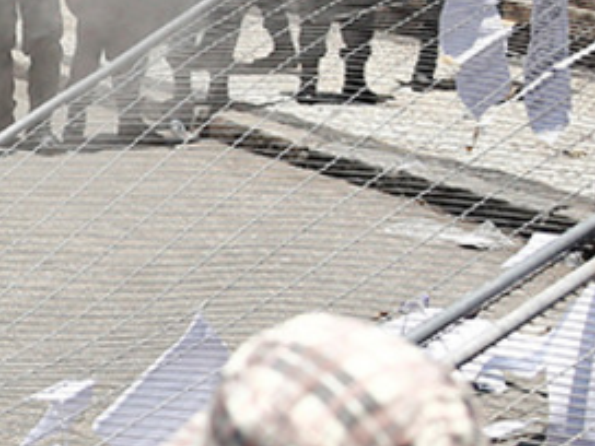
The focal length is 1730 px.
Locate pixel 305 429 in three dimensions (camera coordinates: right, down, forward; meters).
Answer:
(0.01, 0.16, 1.38)

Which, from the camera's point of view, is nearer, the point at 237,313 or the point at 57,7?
the point at 237,313

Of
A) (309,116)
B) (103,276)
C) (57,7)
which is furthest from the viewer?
(57,7)

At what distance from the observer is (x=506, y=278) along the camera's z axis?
3252mm

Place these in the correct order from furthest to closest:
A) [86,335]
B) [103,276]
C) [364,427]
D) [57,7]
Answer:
[57,7], [103,276], [86,335], [364,427]

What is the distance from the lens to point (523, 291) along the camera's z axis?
20.1 ft

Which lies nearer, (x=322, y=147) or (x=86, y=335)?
(x=86, y=335)

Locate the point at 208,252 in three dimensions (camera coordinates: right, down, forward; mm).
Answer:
(-306, 102, 5963)

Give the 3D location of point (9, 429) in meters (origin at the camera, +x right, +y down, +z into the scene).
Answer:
(-0.74, 0.53, 4.39)

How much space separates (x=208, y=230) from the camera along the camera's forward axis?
635 cm

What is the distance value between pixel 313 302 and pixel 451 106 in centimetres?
153

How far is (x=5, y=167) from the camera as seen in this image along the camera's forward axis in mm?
6821

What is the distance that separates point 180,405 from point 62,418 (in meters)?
0.38

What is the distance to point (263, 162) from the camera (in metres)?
6.32

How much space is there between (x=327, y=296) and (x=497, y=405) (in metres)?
1.35

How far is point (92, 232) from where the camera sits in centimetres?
637

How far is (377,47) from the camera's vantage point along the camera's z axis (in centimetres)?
665

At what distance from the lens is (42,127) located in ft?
16.9

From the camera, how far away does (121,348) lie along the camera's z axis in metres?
4.64

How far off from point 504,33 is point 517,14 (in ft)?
4.53

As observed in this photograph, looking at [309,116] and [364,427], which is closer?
[364,427]

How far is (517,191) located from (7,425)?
100 inches

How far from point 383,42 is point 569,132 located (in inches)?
31.9
